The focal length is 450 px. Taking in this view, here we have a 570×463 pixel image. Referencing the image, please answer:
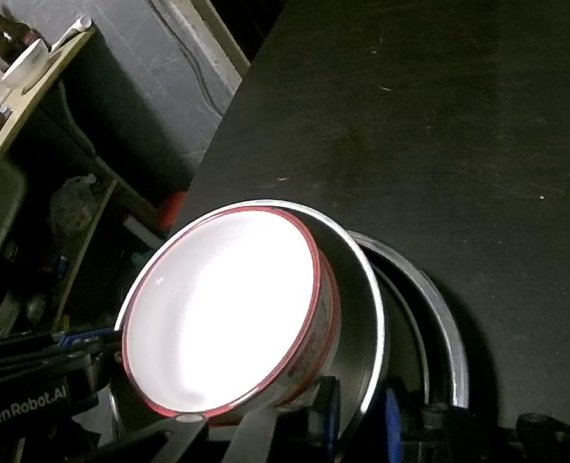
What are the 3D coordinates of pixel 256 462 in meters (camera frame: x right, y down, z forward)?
(-0.006, 0.039, 0.070)

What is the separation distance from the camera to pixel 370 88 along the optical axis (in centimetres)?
31.6

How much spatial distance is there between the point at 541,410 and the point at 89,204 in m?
1.191

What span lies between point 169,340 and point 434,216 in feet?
0.500

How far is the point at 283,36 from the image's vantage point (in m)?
0.420

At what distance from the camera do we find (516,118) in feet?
0.805

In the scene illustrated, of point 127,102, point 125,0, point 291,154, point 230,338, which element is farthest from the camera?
point 127,102

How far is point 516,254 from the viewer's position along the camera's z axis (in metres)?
0.202

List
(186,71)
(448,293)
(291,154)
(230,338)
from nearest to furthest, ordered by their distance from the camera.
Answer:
(230,338), (448,293), (291,154), (186,71)

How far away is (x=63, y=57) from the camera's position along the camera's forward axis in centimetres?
85.8

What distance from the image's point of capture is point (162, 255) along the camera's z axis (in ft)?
0.598

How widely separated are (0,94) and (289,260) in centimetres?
120.7

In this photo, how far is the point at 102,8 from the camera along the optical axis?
0.859 metres

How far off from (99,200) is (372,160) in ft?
3.469

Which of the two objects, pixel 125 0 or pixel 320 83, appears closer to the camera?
pixel 320 83

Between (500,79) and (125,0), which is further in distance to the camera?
(125,0)

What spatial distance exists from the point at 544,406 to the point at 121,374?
0.589 feet

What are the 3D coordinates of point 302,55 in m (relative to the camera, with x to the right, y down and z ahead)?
(0.011, -0.157, 0.383)

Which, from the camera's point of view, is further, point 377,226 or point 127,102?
point 127,102

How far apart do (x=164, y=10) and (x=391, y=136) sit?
765 millimetres

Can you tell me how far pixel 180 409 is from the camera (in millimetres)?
133

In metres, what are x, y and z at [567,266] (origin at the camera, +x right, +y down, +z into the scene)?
(0.134, 0.014, 0.185)

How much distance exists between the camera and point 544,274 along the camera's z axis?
0.621ft
